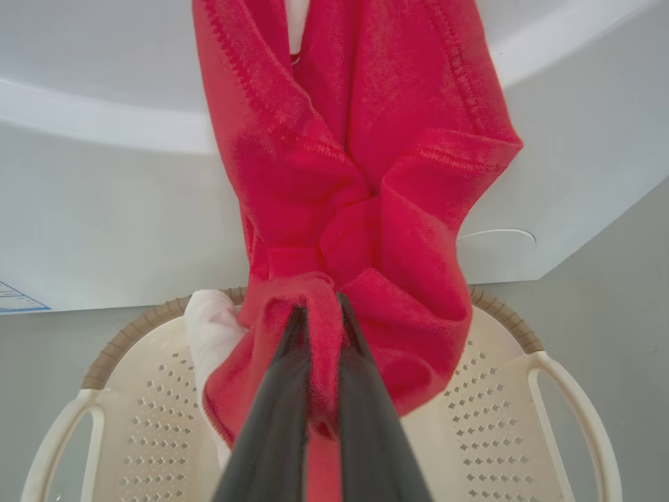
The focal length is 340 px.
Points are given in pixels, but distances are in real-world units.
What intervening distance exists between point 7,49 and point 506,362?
12.37 inches

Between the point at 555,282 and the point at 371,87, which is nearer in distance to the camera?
the point at 371,87

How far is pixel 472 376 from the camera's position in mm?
230

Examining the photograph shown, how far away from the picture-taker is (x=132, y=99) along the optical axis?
18.1cm

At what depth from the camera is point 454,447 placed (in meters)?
0.24

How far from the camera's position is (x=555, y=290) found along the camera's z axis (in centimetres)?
40.0

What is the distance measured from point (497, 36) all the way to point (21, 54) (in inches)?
8.93

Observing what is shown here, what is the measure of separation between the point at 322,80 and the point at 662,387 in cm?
47.4

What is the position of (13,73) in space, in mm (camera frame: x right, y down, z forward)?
(-156, -87, 161)

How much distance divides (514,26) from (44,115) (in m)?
0.24

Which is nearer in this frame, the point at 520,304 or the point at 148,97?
the point at 148,97

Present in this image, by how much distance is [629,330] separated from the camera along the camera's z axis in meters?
0.38

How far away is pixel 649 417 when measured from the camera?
0.33 metres

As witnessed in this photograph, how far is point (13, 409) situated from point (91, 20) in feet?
1.08

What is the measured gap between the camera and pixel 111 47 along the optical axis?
0.17 metres

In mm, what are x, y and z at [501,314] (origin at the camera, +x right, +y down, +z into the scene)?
(106, 40, 214)

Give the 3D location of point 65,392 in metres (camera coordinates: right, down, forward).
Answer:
(-0.243, 0.128, 0.293)

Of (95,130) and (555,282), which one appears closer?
(95,130)

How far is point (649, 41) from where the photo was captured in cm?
16.9

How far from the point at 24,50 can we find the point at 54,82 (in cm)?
1.7

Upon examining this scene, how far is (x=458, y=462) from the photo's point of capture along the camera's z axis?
0.762 feet
